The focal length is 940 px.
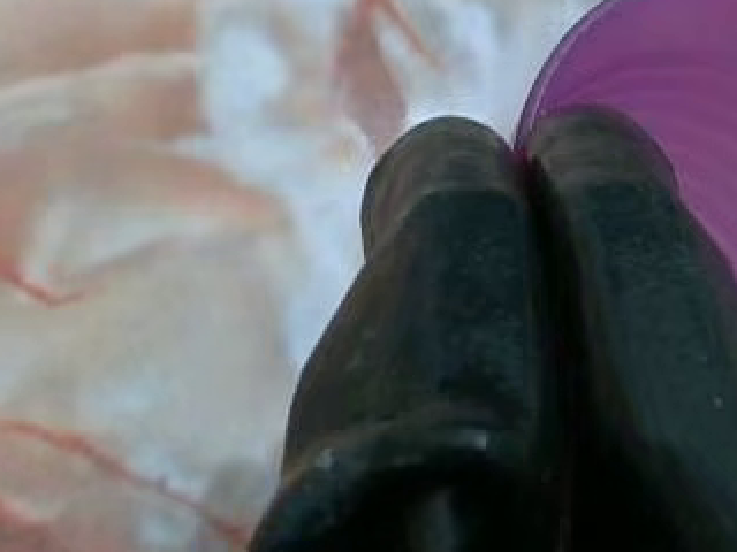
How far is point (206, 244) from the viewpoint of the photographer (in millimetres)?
193

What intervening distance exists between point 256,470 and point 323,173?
0.218 ft

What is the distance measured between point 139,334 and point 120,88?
2.18 inches

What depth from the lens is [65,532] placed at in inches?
6.53

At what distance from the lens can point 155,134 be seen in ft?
0.659

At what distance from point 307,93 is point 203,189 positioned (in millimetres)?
35

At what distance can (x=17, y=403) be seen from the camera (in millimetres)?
172

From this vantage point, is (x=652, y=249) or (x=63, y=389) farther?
(x=63, y=389)

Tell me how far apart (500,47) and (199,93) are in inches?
3.10

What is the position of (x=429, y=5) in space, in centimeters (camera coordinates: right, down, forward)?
(1.5, -6.9, 23.6)

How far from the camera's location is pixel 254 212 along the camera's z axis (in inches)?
7.85

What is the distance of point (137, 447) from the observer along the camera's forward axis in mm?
174

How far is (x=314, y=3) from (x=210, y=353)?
0.093 meters

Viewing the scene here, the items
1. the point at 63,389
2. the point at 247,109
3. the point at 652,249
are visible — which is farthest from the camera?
the point at 247,109

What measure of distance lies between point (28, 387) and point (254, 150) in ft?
0.218

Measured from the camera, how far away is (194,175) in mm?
199

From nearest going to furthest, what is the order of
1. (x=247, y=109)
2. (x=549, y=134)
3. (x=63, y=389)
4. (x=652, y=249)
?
1. (x=652, y=249)
2. (x=549, y=134)
3. (x=63, y=389)
4. (x=247, y=109)

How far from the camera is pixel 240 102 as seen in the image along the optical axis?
0.209 m

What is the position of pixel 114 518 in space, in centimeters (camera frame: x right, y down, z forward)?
(-4.3, 4.2, 16.9)

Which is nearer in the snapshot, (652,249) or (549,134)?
(652,249)

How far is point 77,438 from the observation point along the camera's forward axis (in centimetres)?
17.2

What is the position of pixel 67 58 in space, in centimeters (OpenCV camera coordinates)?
(-6.3, -4.6, 20.3)

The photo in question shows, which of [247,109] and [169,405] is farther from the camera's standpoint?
[247,109]
